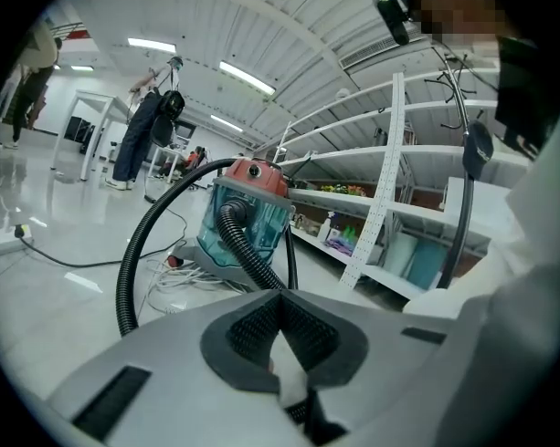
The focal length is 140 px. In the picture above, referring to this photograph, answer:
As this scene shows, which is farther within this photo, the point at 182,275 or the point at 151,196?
the point at 151,196

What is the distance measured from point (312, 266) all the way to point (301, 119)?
2314 mm

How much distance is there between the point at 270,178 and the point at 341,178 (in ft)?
5.486

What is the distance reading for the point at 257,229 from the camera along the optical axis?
40.7 cm

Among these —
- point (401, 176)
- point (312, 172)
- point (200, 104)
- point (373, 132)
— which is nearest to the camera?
point (401, 176)

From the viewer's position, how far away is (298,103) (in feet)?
8.982

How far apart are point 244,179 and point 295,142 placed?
2.082 meters

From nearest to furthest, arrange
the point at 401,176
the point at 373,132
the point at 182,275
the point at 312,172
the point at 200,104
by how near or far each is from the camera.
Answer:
the point at 182,275
the point at 401,176
the point at 373,132
the point at 312,172
the point at 200,104

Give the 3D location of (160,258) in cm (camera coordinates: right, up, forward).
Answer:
(-42.2, -12.7, 39.1)

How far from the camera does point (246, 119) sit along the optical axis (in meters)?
4.164

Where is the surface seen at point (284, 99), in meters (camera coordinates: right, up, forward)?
(0.123, 3.080, 2.736)

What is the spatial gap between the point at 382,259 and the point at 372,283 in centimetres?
28.8

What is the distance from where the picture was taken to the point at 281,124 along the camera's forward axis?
3915 mm

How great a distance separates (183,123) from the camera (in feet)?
15.269

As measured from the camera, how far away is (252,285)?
0.405 meters

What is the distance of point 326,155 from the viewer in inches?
50.93

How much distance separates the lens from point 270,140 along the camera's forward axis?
190.69 inches

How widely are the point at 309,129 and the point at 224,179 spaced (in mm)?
2486

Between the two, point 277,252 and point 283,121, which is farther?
point 283,121

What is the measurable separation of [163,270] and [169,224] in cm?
49.5

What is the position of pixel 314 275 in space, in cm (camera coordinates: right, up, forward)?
(22.5, -34.2, 85.7)

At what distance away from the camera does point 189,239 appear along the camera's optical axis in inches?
16.47

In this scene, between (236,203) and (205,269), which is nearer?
(236,203)
